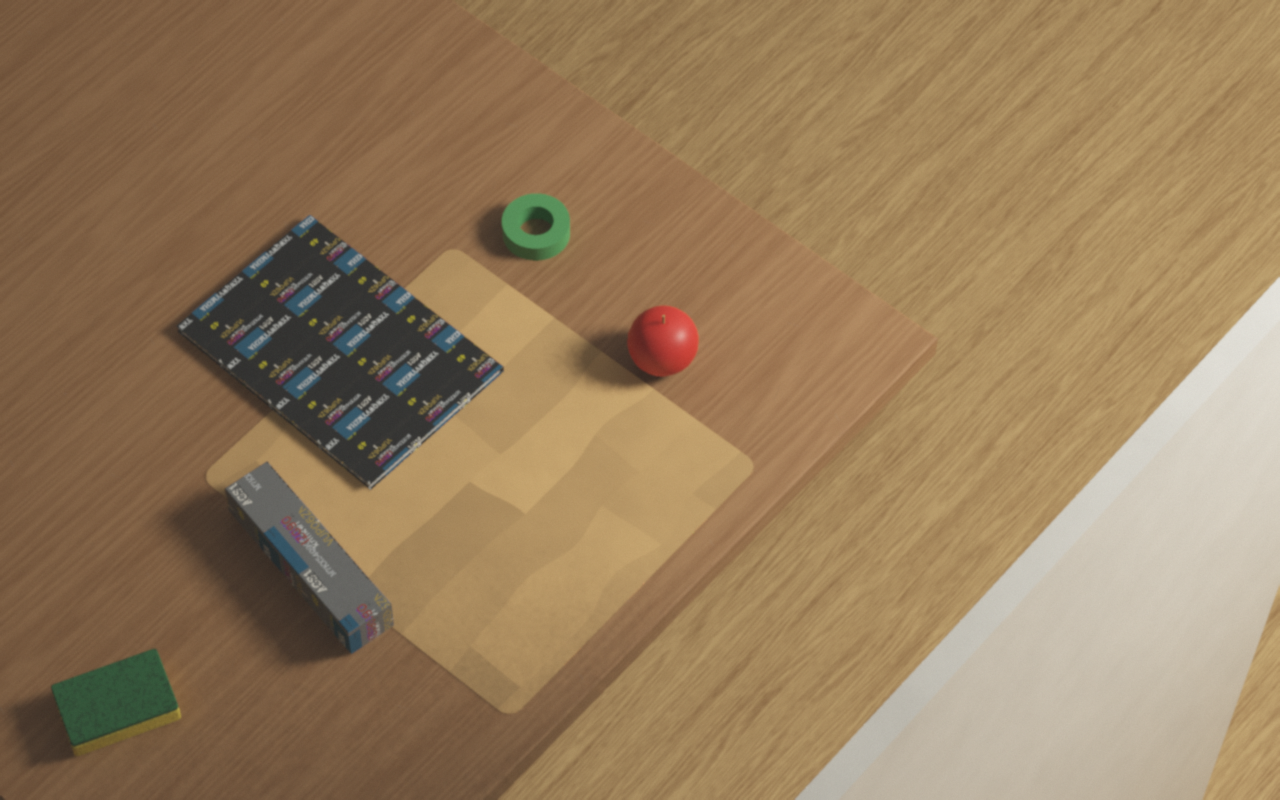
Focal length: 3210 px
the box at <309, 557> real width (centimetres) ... 5
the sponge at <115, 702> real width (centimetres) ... 6
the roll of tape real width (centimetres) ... 6
